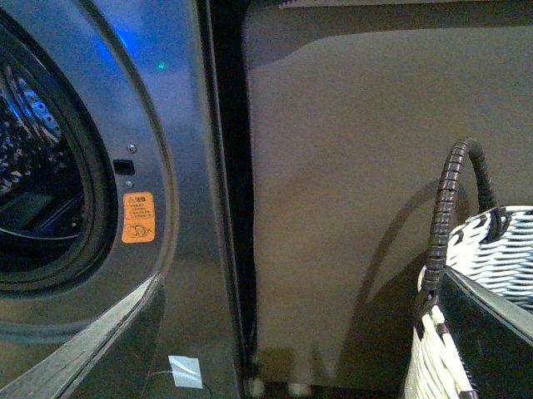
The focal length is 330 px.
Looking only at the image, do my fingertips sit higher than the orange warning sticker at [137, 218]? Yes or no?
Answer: no
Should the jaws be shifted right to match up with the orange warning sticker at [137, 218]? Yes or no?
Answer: no
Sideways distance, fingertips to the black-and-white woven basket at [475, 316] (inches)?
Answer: right: 1.8
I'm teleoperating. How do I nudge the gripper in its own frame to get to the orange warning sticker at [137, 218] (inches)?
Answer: left: 5.6 / down: 4.5 / forward: 8.4
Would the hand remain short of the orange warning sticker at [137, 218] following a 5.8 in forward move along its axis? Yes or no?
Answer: yes
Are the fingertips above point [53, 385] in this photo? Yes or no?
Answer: yes
